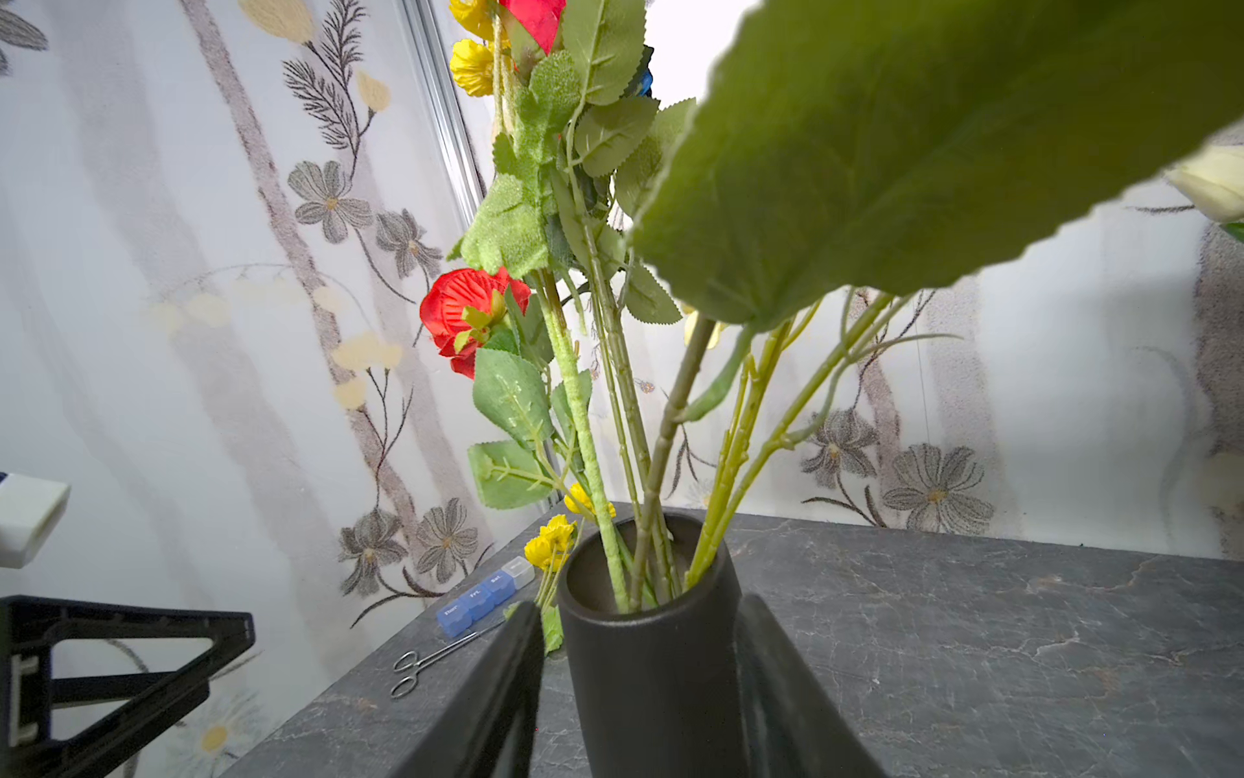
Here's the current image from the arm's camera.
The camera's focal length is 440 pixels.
(1) What would you say the width of the big green leaf seen at column 512, row 482 is? Roughly is fine.
Solution: Approx. 30mm
(2) What's the spatial distance between the big green leaf seen at column 512, row 482 and the black vase seen at column 654, row 679? Roughly is fine.
Solution: Approx. 104mm
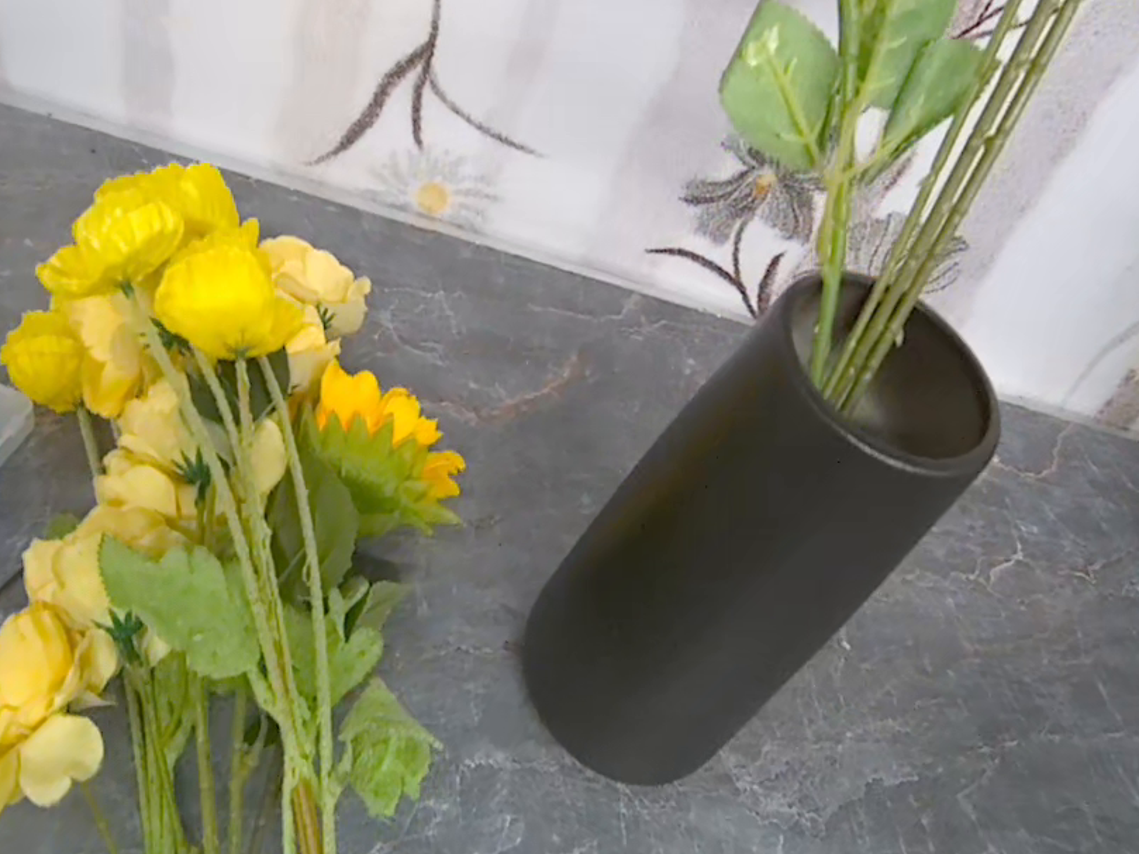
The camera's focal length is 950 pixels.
(3) What would you say the width of the vase seen at column 776, row 500 is? Roughly is fine.
Solution: Approx. 78mm
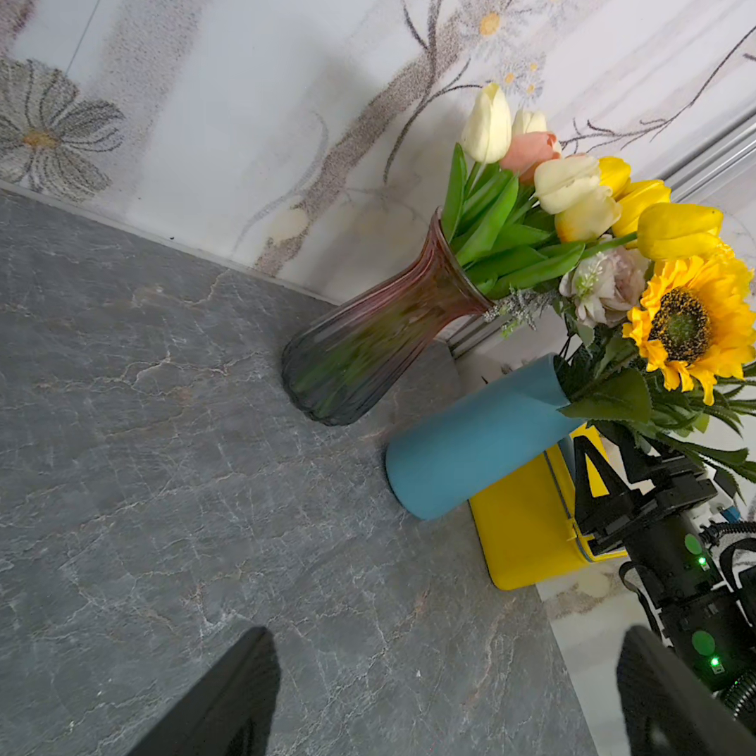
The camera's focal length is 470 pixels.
(4) What would you say the width of the blue vase is? Roughly is fine.
Solution: Approx. 84mm
